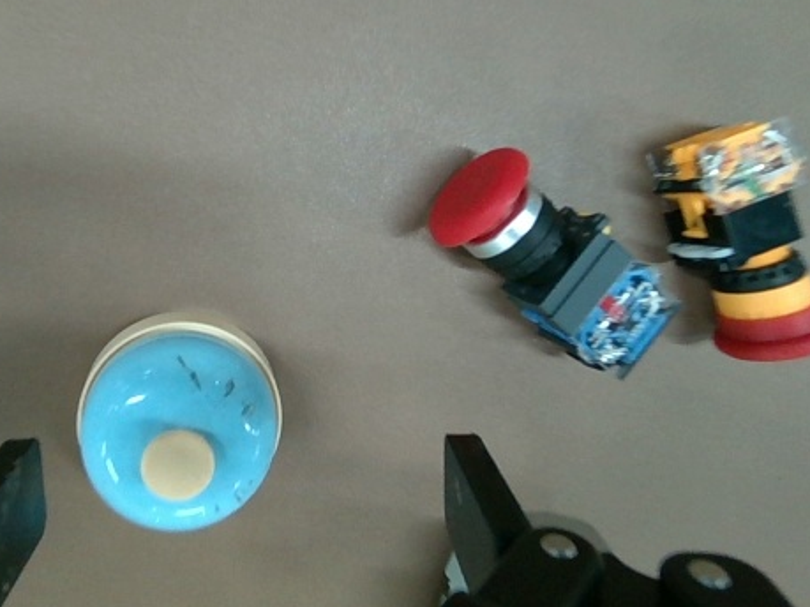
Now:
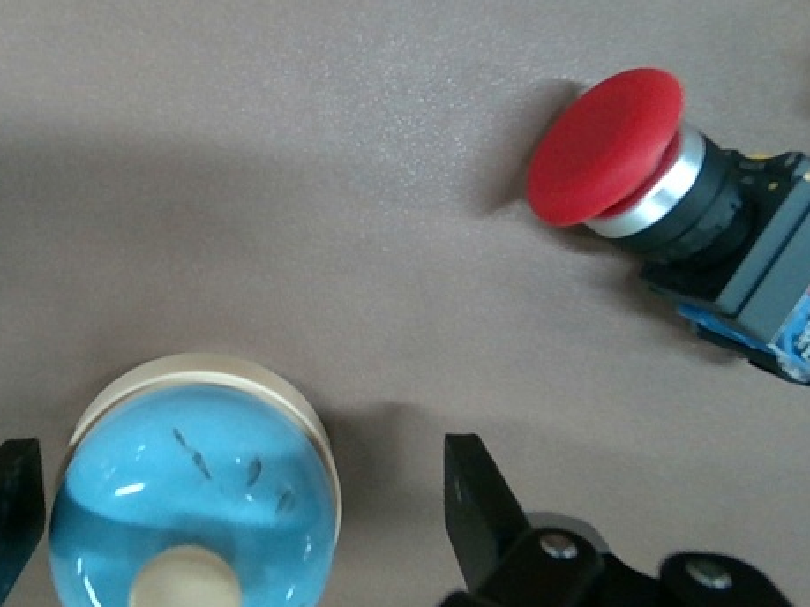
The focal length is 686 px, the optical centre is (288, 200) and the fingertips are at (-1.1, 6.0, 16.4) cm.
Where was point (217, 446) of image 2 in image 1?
[206, 369]
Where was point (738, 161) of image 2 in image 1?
[569, 215]
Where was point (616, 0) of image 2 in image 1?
[504, 97]
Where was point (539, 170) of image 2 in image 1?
[439, 207]
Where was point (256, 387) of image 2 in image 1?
[232, 338]
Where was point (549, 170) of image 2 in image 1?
[445, 208]
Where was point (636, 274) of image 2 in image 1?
[499, 287]
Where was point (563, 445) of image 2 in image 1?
[439, 402]
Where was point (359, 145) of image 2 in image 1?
[318, 178]
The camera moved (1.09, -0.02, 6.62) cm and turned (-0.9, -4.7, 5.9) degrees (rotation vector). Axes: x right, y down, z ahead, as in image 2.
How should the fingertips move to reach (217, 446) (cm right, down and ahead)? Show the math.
Same point in image 1: (206, 369)
Lens distortion: small
With the camera's turn undone = (206, 369) rotated by (0.9, 4.7, -5.9) degrees = (280, 361)
Parallax in y = 361 - 446 = -85 px
Pixels from centre = 361 - 200 = 161 px
Depth = (focal length * move down - pixels from centre * move ahead) / parallax = (686 * (-0.02) - 161 * 6.62) / (-85) = (-13.72 - 1065.82) / (-85) = -1079.54 / (-85) = 12.7 cm
Right of the camera = (x - centre x) * depth / focal length = (217 - 288) * 12.7 / 686 = -1.3 cm
Down from the camera = (y - centre y) * depth / focal length = (446 - 200) * 12.7 / 686 = 4.6 cm
From the fingertips = (right, down, depth) - fingertips = (-1.3, 4.6, 12.7) - (-1.1, 6.0, 16.4) = (-0.2, -1.4, -3.7) cm
Would closing now pinch that exact spot? no
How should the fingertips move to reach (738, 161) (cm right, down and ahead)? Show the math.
Same point in image 1: (569, 215)
Lens distortion: small
With the camera's turn undone = (569, 215) rotated by (0.9, 4.7, -5.9) degrees = (637, 172)
Parallax in x = 637 - 738 = -101 px
Pixels from centre = 637 - 288 = 349 px
Depth = (focal length * move right - pixels from centre * move ahead) / parallax = (686 * 1.09 - 349 * 6.62) / (-101) = (747.74 - 2310.38) / (-101) = -1562.64 / (-101) = 15.5 cm
Right of the camera = (x - centre x) * depth / focal length = (738 - 288) * 15.5 / 686 = 10.2 cm
Down from the camera = (y - centre y) * depth / focal length = (161 - 200) * 15.5 / 686 = -0.9 cm
From the fingertips = (right, down, depth) - fingertips = (10.2, -0.9, 15.5) - (-1.1, 6.0, 16.4) = (11.3, -6.9, -0.9) cm
Would closing now pinch that exact spot? no
